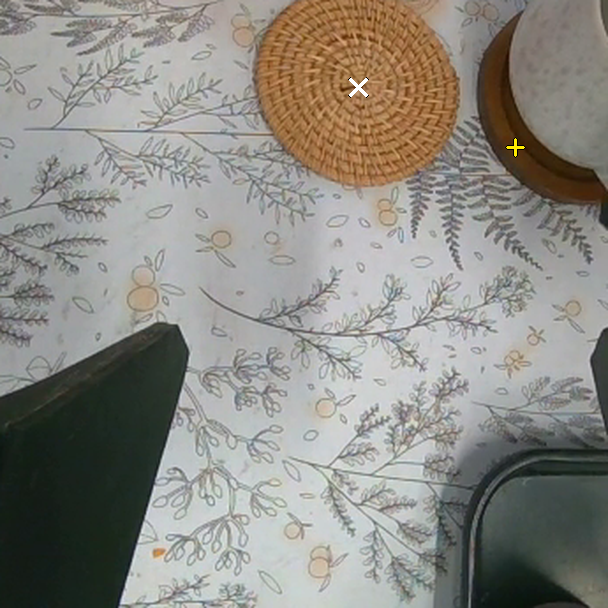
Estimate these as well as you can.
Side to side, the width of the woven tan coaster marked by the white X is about 4 inches.
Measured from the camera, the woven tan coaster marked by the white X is 13 inches away.
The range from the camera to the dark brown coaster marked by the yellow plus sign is 13 inches.
